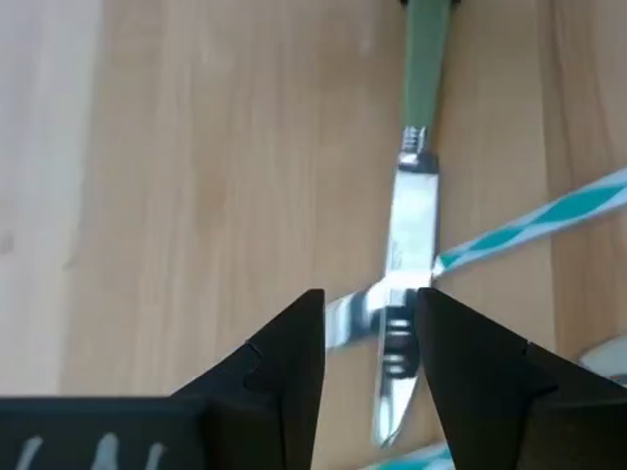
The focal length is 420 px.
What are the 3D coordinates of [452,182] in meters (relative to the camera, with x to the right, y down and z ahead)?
(0.057, -0.022, 0.172)

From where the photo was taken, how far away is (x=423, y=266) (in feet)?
0.550

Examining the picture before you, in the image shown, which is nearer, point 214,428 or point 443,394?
point 214,428

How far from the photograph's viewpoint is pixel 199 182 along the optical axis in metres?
0.215

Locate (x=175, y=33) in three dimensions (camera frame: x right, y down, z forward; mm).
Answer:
(-76, -112, 238)

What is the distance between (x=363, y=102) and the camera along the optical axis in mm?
192

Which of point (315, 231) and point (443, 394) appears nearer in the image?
point (443, 394)

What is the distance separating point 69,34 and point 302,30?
15.7 cm

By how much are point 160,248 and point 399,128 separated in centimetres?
13.0

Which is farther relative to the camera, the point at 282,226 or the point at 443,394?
the point at 282,226

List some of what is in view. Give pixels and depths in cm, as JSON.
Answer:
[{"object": "teal-and-white striped strip", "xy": [589, 196], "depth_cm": 15.0}]

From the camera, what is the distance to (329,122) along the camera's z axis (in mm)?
196

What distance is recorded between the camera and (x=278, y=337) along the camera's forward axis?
0.077 meters

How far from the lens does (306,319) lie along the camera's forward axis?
8.6 cm

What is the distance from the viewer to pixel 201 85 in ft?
0.738

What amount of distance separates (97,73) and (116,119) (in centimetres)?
3.6

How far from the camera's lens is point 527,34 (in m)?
0.172

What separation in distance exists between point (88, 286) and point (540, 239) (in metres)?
0.218
